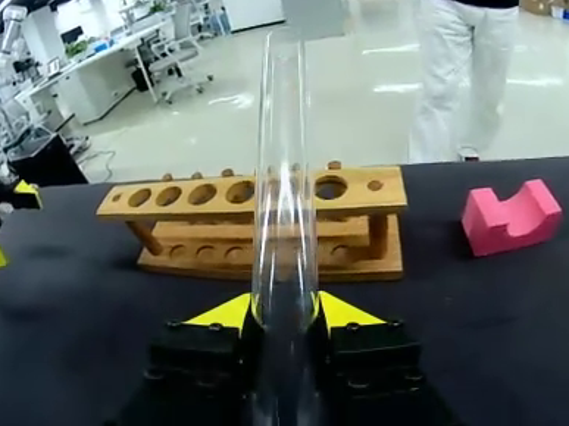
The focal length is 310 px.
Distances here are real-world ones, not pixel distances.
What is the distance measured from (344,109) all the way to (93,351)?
200.7cm

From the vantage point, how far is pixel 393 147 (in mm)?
1587

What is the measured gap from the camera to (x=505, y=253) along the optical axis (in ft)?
0.690

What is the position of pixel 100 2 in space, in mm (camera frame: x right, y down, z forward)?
(-3857, -4189, 4434)

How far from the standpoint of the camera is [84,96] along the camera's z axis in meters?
2.880

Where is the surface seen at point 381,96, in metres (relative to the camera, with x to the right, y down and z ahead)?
(0.683, -0.815, 2.001)

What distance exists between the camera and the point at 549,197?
18.7cm

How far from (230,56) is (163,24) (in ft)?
3.177

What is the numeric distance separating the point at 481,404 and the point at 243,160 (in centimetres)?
175.5

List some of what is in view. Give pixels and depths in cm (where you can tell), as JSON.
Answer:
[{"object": "pink notched block", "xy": [512, 216], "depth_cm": 20.6}, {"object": "rack", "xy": [228, 231], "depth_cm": 28.3}, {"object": "clear glass test tube", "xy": [285, 284]}]

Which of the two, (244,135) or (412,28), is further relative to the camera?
(412,28)

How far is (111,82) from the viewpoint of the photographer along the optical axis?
3148mm

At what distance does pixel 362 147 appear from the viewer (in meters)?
1.638

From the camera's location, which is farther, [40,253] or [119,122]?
[119,122]

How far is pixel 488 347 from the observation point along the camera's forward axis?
166mm

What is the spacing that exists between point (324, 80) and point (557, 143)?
72.65 inches

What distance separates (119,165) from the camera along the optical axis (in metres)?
2.132

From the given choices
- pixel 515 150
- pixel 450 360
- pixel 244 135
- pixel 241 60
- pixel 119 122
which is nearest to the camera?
pixel 450 360
